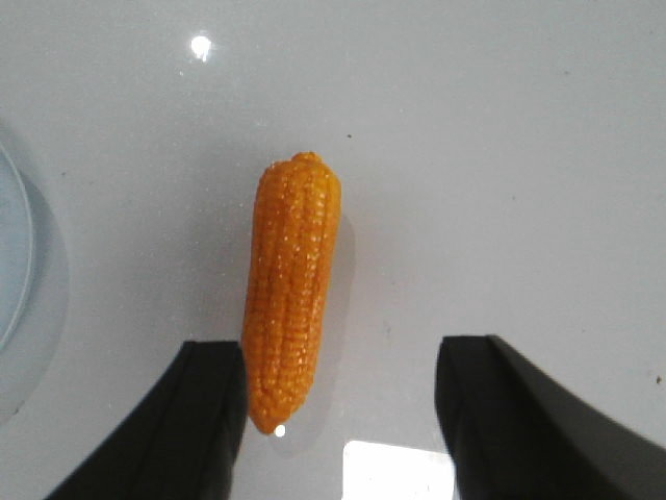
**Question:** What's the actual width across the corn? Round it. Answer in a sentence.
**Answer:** From the image, the width of the corn is estimated at 0.04 m.

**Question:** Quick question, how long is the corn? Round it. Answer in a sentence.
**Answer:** The estimate for the length of the corn is 0.13 m.

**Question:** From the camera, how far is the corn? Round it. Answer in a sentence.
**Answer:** Measured from the camera, the corn is 0.25 m away.

